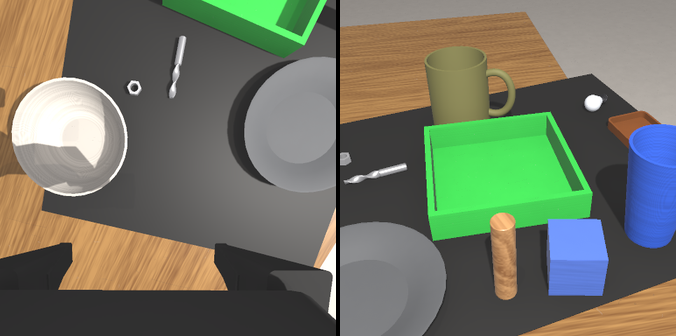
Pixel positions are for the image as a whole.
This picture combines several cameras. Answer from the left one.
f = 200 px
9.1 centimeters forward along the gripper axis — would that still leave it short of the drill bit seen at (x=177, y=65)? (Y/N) Y
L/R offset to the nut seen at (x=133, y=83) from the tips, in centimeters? Best guess: 1.3 centimeters to the left.
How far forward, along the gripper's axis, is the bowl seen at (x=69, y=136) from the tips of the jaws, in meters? 0.166 meters.
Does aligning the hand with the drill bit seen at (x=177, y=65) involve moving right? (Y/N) Y
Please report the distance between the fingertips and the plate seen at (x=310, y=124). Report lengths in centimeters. The gap is 27.9 centimeters.
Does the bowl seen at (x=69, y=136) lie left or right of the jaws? Pretty sure it's left.
